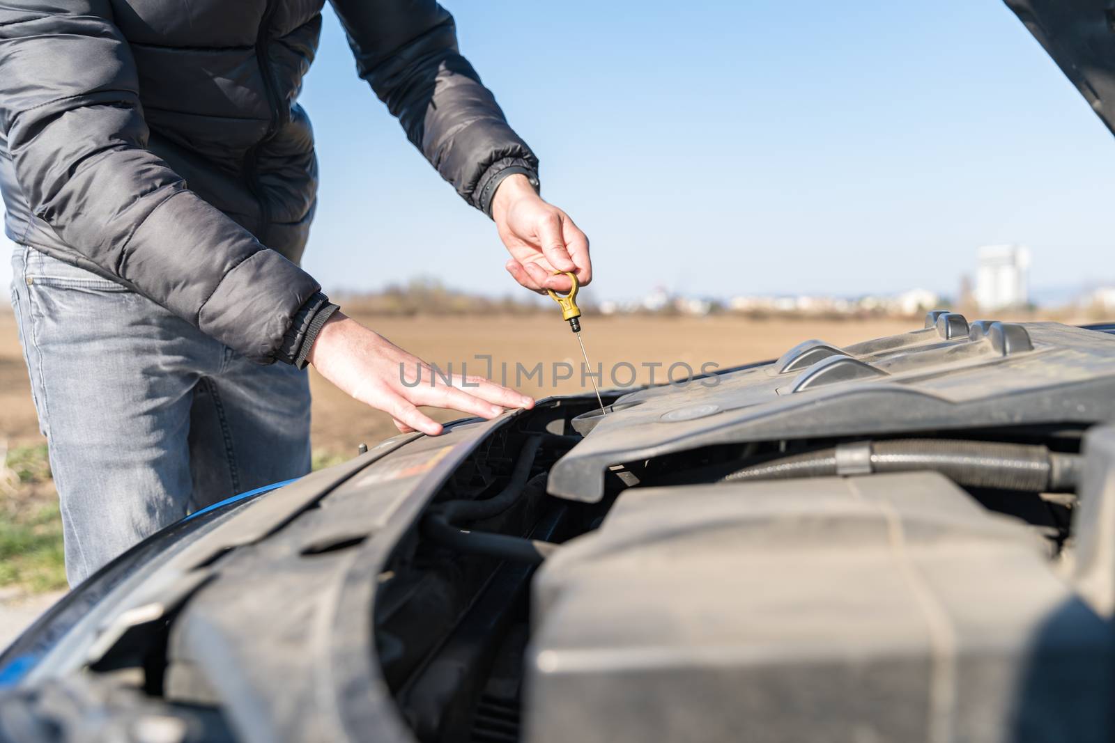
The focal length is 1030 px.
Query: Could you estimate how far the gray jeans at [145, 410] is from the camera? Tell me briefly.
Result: Depth: 98 cm.
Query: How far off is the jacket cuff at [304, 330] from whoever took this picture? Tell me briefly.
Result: Estimated at 84 cm.
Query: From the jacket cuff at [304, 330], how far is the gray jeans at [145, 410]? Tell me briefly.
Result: Estimated: 24 cm.
